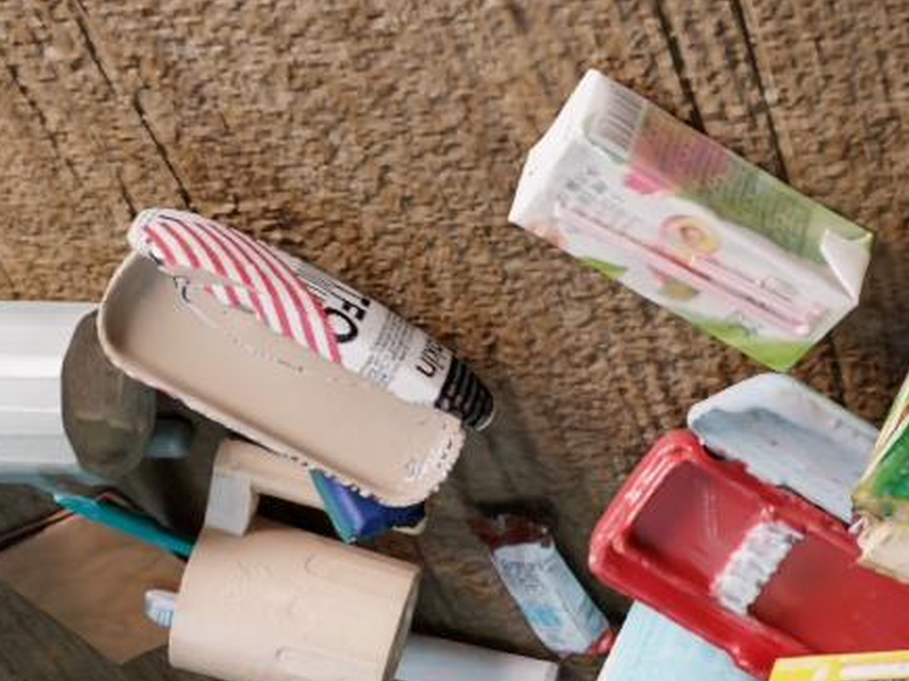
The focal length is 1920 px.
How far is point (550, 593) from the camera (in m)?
0.901
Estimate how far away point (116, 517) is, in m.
0.894
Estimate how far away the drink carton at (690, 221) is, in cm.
69.0
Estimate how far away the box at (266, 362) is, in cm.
79.0
